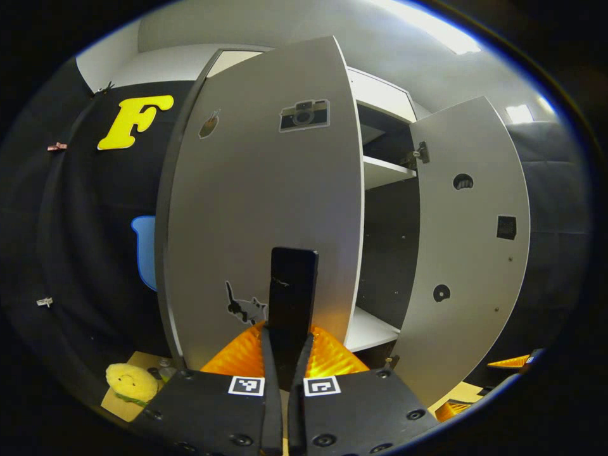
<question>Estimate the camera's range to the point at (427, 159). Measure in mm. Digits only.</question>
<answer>344</answer>
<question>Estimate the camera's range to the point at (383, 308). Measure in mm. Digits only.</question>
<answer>462</answer>
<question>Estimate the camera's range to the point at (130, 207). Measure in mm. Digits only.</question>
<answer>432</answer>
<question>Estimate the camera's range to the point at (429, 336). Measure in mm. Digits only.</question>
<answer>283</answer>
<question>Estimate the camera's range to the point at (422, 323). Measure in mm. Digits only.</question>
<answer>317</answer>
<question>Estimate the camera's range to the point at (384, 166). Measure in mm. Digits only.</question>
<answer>395</answer>
